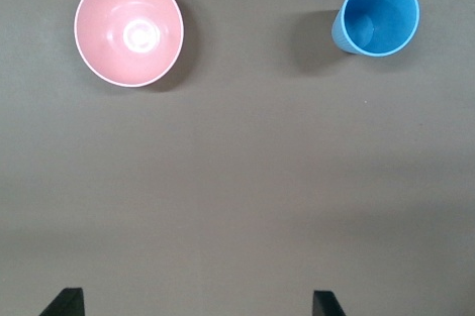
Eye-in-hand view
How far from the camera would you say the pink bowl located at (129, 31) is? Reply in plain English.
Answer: About 0.523 m.
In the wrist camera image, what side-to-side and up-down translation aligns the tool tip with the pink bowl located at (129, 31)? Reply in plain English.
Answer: 0.117 m left and 0.185 m up in the gripper frame.
